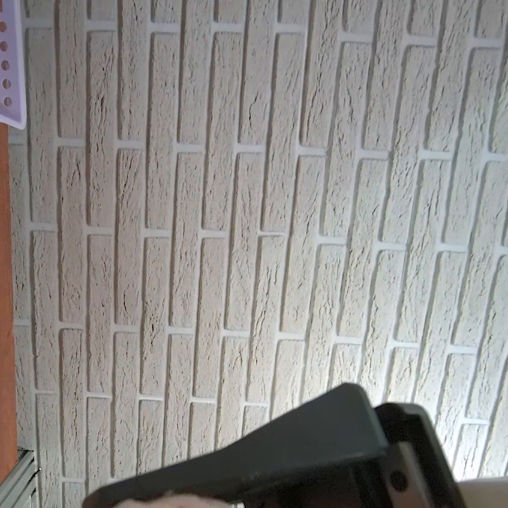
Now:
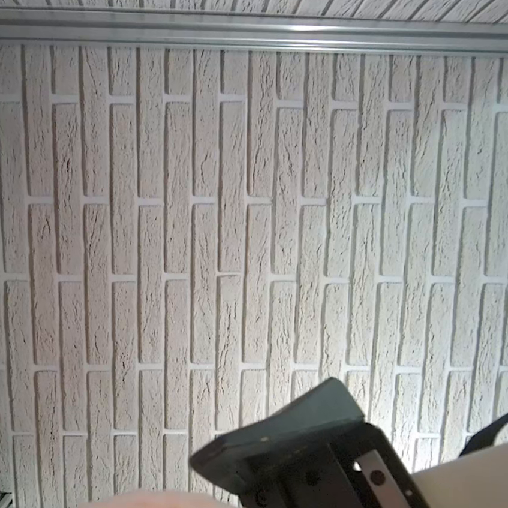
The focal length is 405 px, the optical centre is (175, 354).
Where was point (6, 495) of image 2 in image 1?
[28, 453]
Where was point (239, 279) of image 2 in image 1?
[283, 240]
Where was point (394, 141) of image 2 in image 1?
[475, 86]
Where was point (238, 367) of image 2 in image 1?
[275, 337]
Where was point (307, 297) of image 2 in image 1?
[357, 263]
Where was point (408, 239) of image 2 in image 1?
[478, 203]
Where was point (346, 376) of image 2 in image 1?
[392, 353]
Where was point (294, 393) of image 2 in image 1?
[333, 367]
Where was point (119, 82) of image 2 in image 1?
[162, 6]
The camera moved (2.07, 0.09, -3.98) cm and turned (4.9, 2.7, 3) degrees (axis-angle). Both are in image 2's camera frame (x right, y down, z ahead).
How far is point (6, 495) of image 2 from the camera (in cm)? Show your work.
Same point in image 1: (28, 453)
Lens distortion: small, but non-square pixels can throw off triangulation
Depth by eye ≈ 71.3 cm
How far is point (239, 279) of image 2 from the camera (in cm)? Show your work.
Same point in image 1: (283, 240)
Lens distortion: small, but non-square pixels can throw off triangulation
Depth by eye ≈ 68.5 cm
